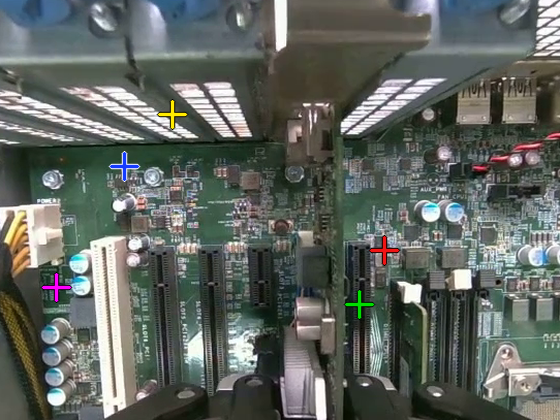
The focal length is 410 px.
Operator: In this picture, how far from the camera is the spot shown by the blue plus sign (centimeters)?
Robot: 17.1
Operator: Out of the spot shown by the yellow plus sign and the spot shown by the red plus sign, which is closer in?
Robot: spot shown by the yellow plus sign
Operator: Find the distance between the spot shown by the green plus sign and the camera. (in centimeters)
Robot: 16.8
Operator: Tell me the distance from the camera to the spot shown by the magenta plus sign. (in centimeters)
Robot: 17.3
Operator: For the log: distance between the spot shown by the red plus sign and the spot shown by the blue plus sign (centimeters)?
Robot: 11.6
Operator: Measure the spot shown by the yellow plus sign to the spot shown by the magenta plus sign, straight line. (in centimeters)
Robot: 11.1
